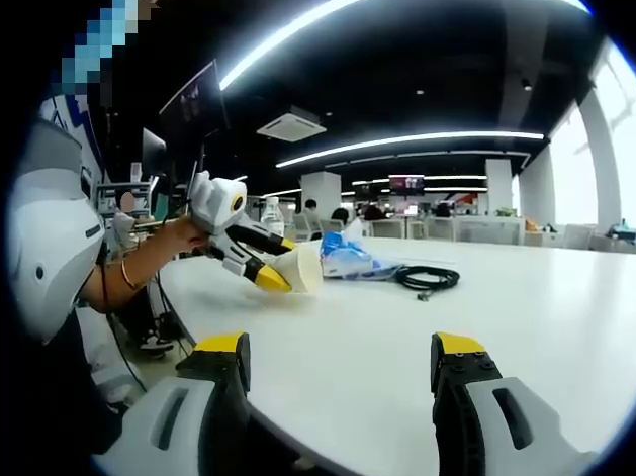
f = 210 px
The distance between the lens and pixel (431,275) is 16.4 in.
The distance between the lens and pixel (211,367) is 2.8 in.
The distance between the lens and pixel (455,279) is 13.5 in.
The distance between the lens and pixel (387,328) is 8.9 in.
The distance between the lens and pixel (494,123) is 109.1 in.
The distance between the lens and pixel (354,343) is 8.0 in.
